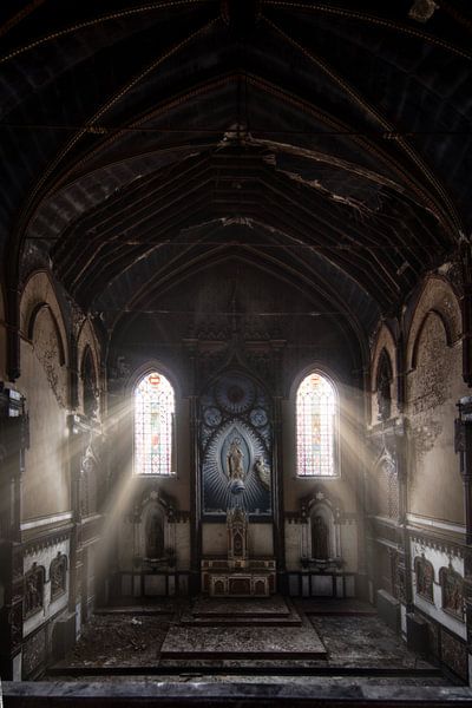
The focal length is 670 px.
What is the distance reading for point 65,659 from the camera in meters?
14.3

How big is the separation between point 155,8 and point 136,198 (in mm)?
6005

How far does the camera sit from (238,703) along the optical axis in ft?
13.7

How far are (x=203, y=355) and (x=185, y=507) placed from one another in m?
4.68

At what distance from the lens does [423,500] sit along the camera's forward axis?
49.4 feet

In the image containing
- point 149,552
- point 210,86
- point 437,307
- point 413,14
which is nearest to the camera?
point 413,14

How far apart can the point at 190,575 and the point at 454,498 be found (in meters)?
9.70

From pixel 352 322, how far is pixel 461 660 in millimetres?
10465

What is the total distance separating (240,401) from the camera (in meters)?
21.1

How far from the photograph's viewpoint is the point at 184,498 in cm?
2047

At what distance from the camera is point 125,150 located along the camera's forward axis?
12617mm

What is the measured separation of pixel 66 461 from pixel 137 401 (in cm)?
537

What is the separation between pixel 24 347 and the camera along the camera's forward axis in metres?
12.7

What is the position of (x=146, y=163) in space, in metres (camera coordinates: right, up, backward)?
(-1.79, 3.83, -13.52)

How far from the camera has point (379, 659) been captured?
14.2m

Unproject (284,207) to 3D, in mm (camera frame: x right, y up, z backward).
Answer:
(1228, 3683, -16875)

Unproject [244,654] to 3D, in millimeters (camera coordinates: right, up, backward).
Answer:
(188, -6379, -14297)

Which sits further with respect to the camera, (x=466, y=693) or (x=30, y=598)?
(x=30, y=598)

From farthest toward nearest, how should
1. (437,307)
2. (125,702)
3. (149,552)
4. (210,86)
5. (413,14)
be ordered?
(149,552)
(437,307)
(210,86)
(413,14)
(125,702)

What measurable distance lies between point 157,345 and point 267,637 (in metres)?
9.32

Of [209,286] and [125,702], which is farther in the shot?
[209,286]

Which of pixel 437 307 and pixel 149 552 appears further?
pixel 149 552

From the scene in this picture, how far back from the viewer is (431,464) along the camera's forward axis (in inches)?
575
